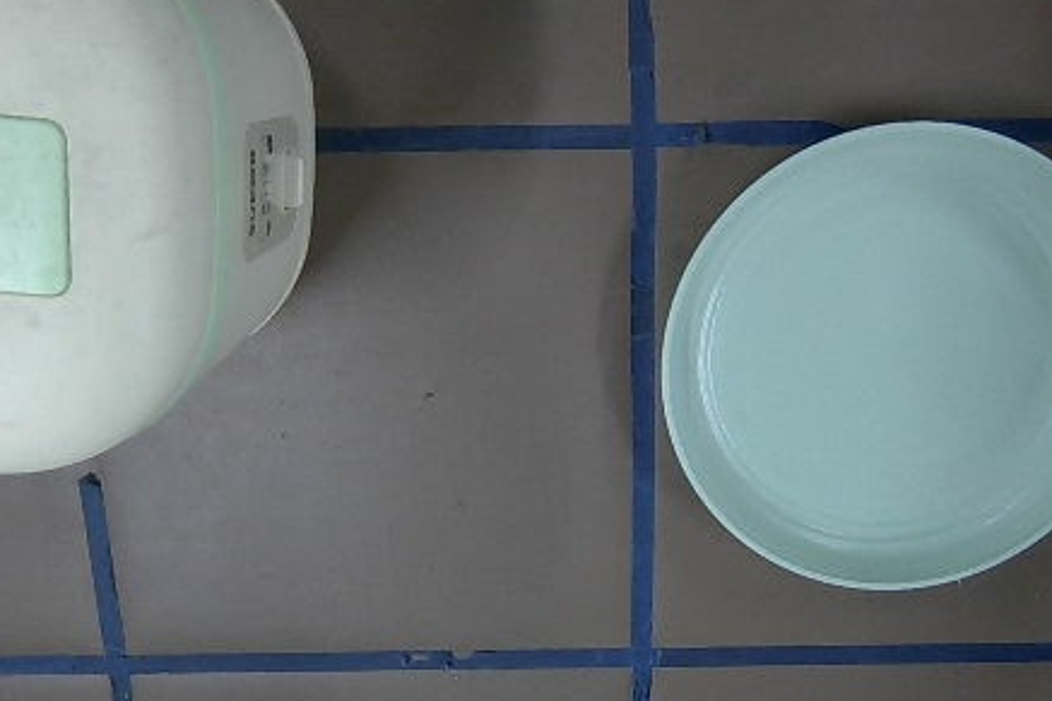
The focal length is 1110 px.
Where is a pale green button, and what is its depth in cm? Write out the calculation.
Location: (10, 155)
Endpoints: (11, 117), (20, 293)
Size in pixels = √((20 - 11)² + (293 - 117)²) = 176 px
Physical size ≈ 4.4 cm
Distance = focal length · physical size / size in pixels = 1110 · 4.4 / 176 = 27.8 cm
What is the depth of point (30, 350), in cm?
29.2
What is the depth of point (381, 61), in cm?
44.9
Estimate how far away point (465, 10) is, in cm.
44.4
